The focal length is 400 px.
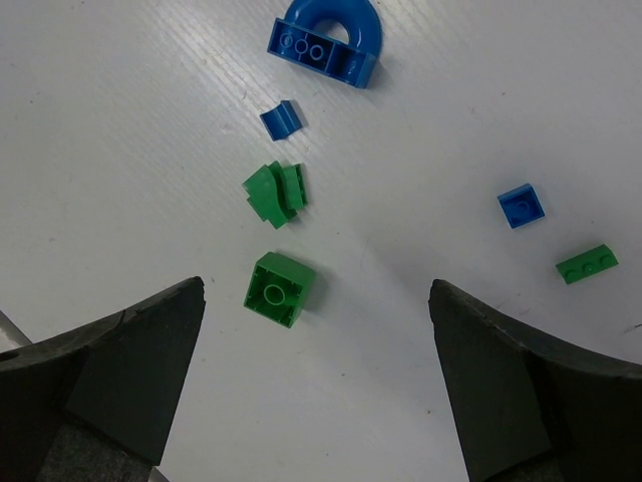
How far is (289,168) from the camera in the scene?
21.7 cm

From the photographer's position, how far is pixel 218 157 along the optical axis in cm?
23.4

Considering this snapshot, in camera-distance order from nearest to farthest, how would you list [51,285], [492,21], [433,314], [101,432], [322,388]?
[101,432] → [433,314] → [492,21] → [322,388] → [51,285]

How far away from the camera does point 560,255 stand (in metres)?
0.197

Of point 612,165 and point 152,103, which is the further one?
point 152,103

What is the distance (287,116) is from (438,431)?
0.214 meters

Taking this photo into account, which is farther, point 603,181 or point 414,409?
point 414,409

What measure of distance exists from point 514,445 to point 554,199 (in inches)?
5.68

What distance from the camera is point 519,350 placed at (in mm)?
81

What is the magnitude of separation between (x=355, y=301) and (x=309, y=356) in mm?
55

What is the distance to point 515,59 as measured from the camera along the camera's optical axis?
0.577 feet

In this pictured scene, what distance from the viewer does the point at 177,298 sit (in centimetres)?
12.5

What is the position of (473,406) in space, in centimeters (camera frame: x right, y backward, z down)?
(3.8, -10.2, 4.4)

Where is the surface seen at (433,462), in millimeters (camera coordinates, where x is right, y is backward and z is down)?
(70, -260, 149)

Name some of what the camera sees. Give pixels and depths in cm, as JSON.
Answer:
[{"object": "green brick", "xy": [278, 291], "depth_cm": 23.4}, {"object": "blue arch", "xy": [286, 121], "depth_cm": 20.9}, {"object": "table", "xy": [120, 151], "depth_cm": 25.2}, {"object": "loose legos", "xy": [273, 193], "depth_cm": 21.5}]

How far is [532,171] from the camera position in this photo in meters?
0.188

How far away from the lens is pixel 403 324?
0.768 feet

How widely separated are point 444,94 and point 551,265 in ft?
0.333
